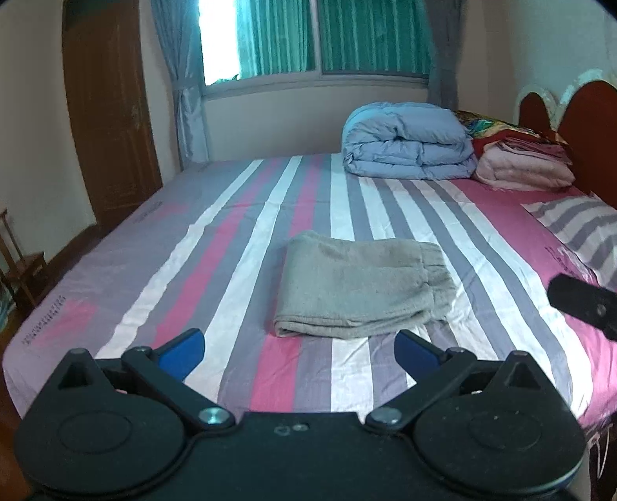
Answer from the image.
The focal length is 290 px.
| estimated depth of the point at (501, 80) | 4.4 feet |
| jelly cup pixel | jelly cup not visible |
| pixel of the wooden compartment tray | not found |
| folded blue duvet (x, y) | (410, 142) |
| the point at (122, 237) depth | 2.5 feet |
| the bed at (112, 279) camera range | 1.9 feet |
